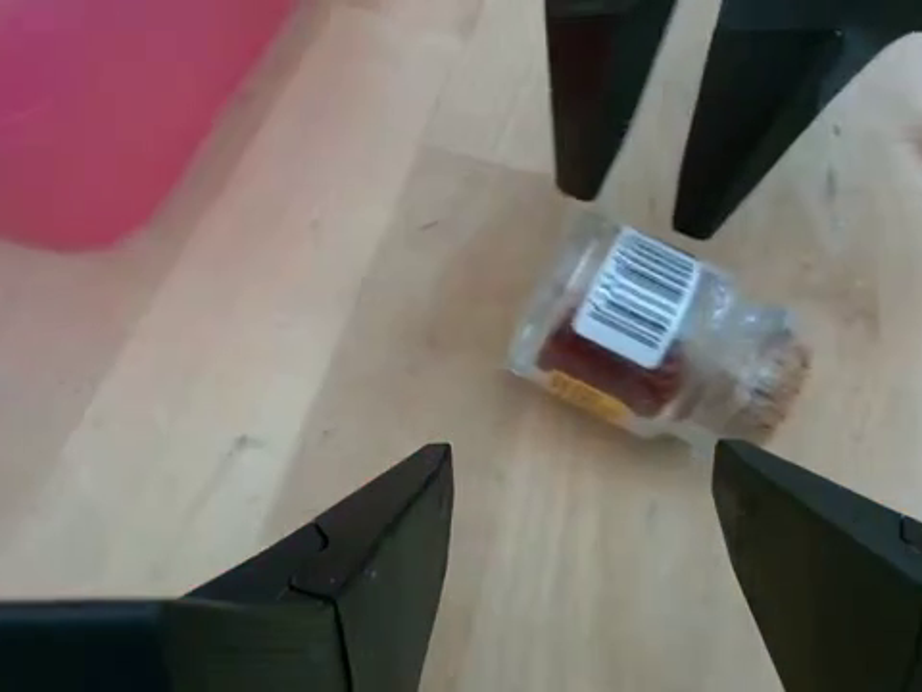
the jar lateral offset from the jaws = 0.014m right
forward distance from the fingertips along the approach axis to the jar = 0.020m
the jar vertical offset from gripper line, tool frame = 0.015m up
